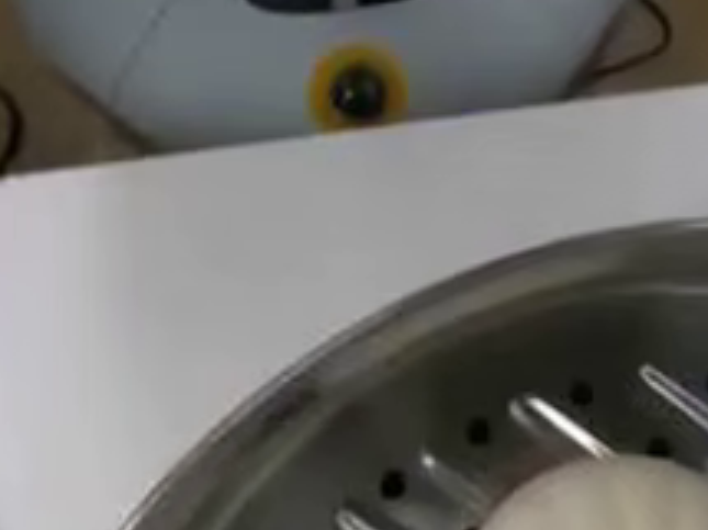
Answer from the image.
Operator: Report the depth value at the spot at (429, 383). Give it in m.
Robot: The depth is 0.264 m.
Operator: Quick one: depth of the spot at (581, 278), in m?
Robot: It's roughly 0.210 m from the lens.
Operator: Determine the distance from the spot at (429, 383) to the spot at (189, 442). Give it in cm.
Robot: Close to 17.7 cm.
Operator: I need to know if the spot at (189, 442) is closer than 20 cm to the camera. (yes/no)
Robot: no
